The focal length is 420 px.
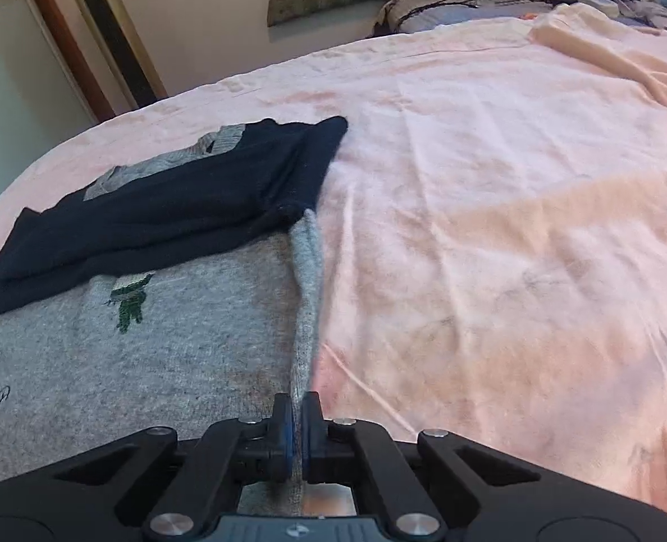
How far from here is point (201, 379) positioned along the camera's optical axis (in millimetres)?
173

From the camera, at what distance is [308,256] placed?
0.681ft

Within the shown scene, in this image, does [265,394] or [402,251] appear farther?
[402,251]

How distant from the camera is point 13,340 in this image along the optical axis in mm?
242

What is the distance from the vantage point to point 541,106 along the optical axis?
28.3 centimetres

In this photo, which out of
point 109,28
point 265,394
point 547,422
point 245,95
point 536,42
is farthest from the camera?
point 109,28

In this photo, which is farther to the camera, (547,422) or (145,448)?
(547,422)

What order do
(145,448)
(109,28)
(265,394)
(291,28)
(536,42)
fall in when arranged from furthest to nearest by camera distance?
(291,28)
(109,28)
(536,42)
(265,394)
(145,448)

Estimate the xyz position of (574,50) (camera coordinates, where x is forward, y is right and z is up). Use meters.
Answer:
(0.343, 0.258, 0.236)

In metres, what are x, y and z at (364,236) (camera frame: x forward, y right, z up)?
(0.218, 0.016, 0.018)

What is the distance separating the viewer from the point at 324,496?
0.11 meters

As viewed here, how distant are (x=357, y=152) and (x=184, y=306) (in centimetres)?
16.2

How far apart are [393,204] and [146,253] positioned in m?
0.16

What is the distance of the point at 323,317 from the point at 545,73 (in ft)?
1.08

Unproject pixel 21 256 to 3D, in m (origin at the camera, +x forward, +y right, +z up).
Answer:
(0.305, -0.284, 0.019)

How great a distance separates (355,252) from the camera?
0.21 metres

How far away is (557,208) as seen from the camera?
192 mm

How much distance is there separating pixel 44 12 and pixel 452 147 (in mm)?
1627

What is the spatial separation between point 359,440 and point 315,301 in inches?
4.10

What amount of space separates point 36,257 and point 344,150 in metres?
0.27

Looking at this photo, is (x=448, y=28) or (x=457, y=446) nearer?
(x=457, y=446)

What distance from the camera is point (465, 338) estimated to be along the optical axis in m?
0.15

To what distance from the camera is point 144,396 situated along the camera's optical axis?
0.17 m
